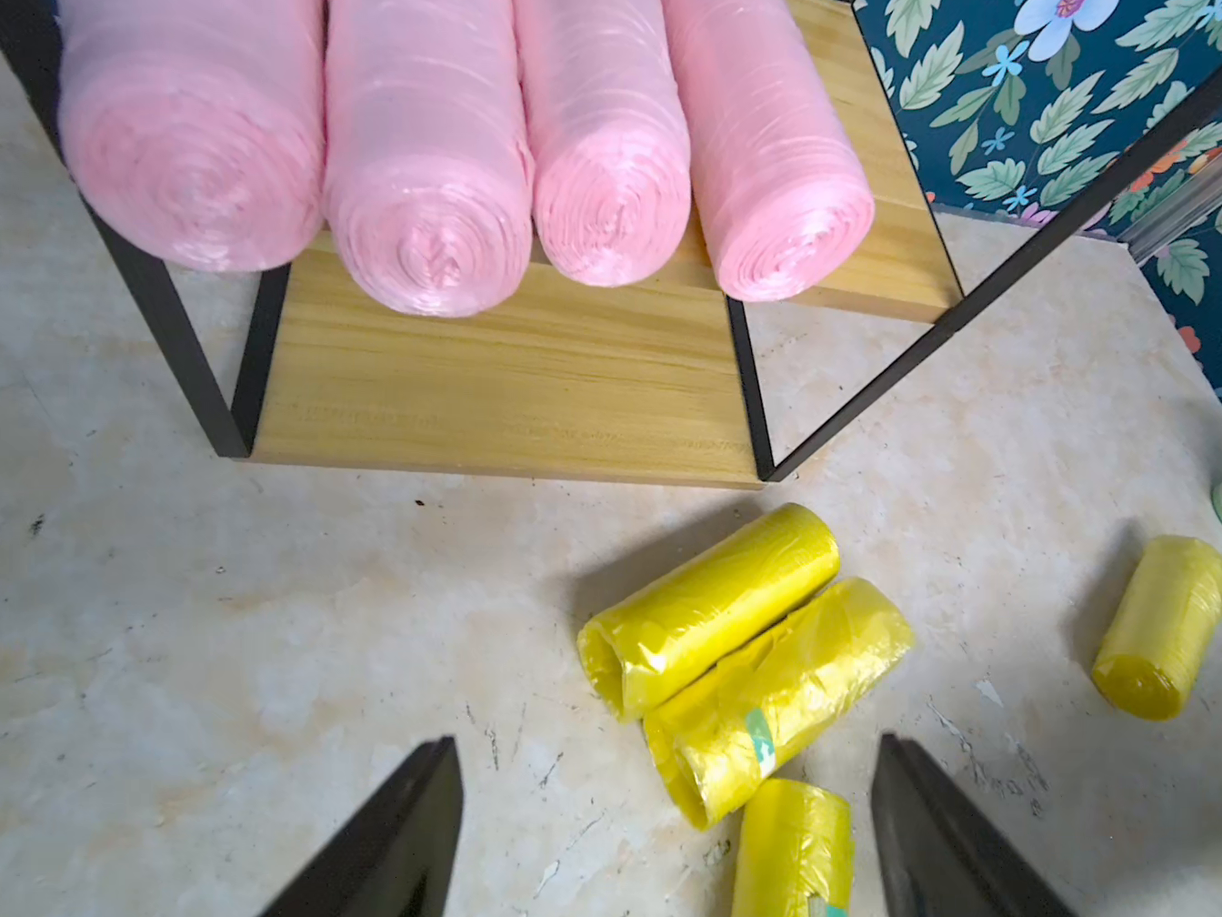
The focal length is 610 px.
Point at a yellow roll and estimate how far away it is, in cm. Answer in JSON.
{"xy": [649, 646], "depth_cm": 27.5}
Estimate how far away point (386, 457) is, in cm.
31.3
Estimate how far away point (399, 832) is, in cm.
7.7
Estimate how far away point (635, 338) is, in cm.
40.1
